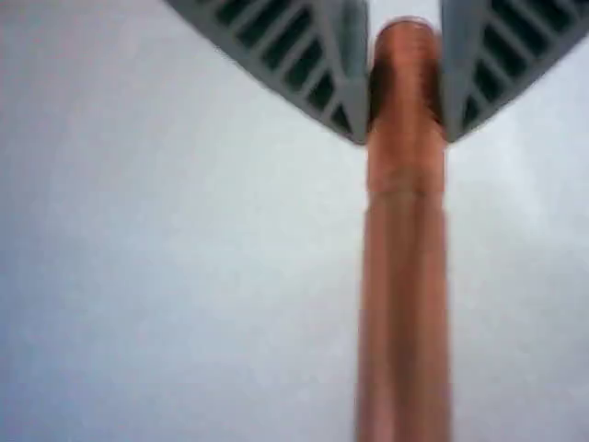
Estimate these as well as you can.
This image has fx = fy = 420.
Operator: What's the distance from my viewpoint to pixel column 25, row 309?
1: 131 mm
2: 205 mm
3: 54 mm
4: 84 mm
Robot: 2
Operator: Is pixel column 132, row 336 more remote from the camera than pixel column 516, row 317?
1: Yes
2: No
Robot: 1
Operator: What distance is pixel column 554, row 190 from the camera at?
1: 263 mm
2: 131 mm
Robot: 2
Operator: I want the one farther from the camera, pixel column 559, row 209 or pixel column 576, row 296.
1: pixel column 576, row 296
2: pixel column 559, row 209
Robot: 1
Operator: Less than 80 mm from the camera: is that where pixel column 538, row 142 is?
1: No
2: Yes
Robot: 1
